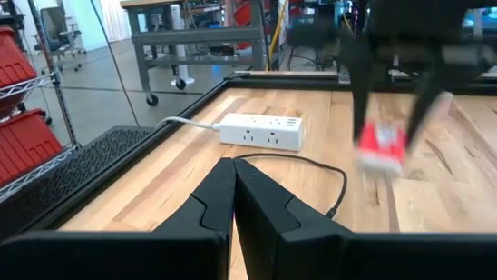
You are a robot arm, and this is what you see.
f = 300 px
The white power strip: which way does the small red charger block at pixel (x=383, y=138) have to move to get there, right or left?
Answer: left
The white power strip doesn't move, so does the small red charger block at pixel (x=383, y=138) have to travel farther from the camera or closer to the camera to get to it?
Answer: farther
